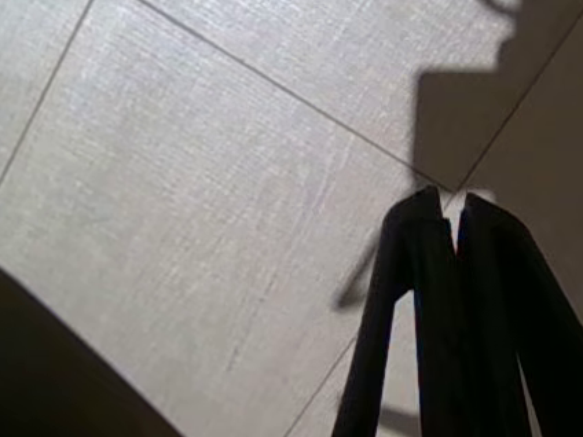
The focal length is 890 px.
Prompt: Let me check the distance from the point at (173, 368) to the point at (80, 252). I need it in cm.
Response: 8 cm.

Prompt: Between the point at (30, 201) and the point at (228, 307), what's the distance, in cm?
Response: 11 cm.

Prompt: Tell me the distance between the point at (305, 342) and the point at (187, 368). I need it in cm.
Response: 7 cm.

Prompt: Estimate the distance from the camera to the point at (30, 201). I need it in cm.
Response: 47 cm.

Prompt: camera to the point at (80, 252) distance pls
I need it in cm.
Response: 48 cm.

